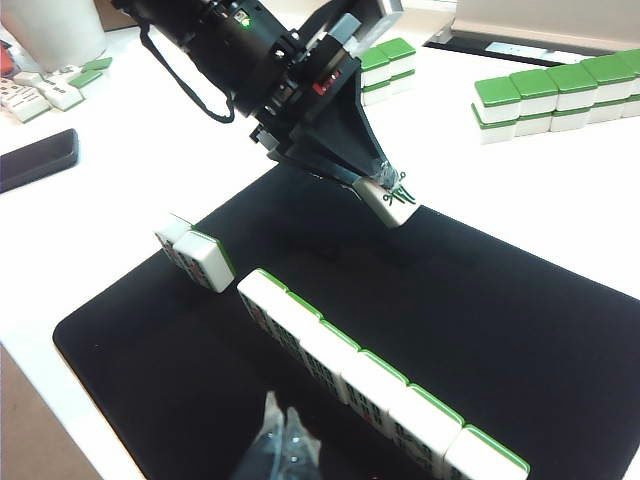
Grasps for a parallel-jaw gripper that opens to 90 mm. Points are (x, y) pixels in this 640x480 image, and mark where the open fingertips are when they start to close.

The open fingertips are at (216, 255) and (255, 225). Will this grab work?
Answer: No

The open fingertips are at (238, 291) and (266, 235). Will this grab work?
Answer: No

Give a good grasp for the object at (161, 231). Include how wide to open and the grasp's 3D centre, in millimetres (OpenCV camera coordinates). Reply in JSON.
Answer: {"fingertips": [[156, 272], [235, 247]], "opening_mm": 66, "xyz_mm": [-106, 18, 373]}

